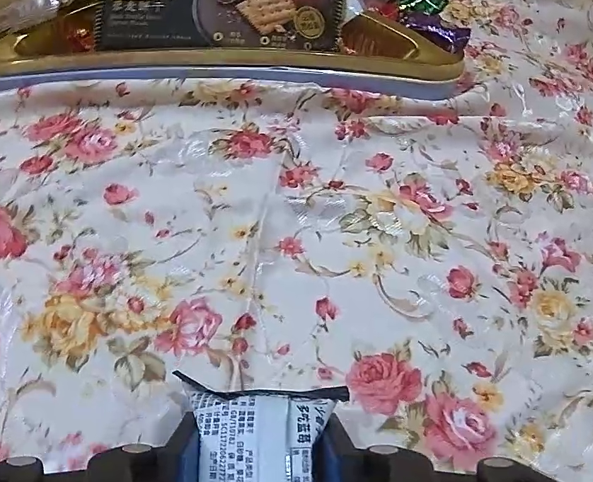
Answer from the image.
**Question:** From where this photo was taken, how far away is pixel (x=545, y=23)?
a: 16 centimeters b: 26 centimeters c: 42 centimeters d: 69 centimeters
**Answer:** c

**Question:** i need the depth for pixel (x=415, y=259)
a: 32 centimeters b: 23 centimeters
**Answer:** b

**Question:** please estimate depth for pixel (x=42, y=207)
a: 35 centimeters b: 56 centimeters c: 22 centimeters d: 88 centimeters
**Answer:** c

**Question:** Checking: how far is pixel (x=364, y=97) from my camera right now?
a: 28 centimeters b: 60 centimeters
**Answer:** a

**Question:** Distance from pixel (x=410, y=236) to pixel (x=189, y=386)?
a: 47 centimeters b: 12 centimeters c: 24 centimeters
**Answer:** b

